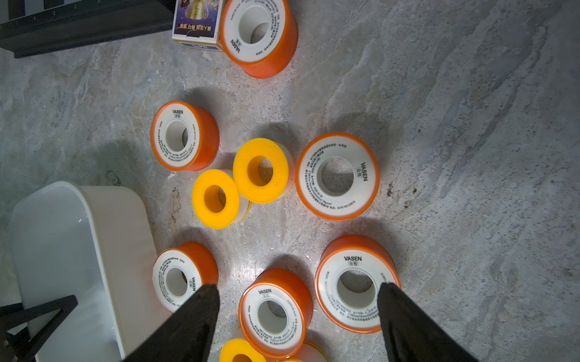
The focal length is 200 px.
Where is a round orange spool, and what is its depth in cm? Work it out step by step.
Position in the image: (262, 58)
Edge pixels: (221, 39), (297, 39)
Size in the image = 297 - 221 = 76 px
Actual size: about 7.1 cm
Depth = focal length * actual size / size in the image = 200 * 7.1 / 76 = 18.7 cm
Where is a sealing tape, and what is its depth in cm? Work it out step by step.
Position in the image: (190, 155)
Edge pixels: (150, 135), (219, 135)
Size in the image = 219 - 150 = 69 px
Actual size: about 7.6 cm
Depth = focal length * actual size / size in the image = 200 * 7.6 / 69 = 22.0 cm
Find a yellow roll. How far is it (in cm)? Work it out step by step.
Position in the image: (216, 215)
Edge pixels: (202, 173), (232, 223)
Size in the image = sqrt((232 - 202)^2 + (223 - 173)^2) = 58 px
Actual size: about 5.6 cm
Depth = focal length * actual size / size in the image = 200 * 5.6 / 58 = 19.3 cm
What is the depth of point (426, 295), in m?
0.174
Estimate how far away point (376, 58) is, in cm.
17.5
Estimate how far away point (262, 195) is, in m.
0.191
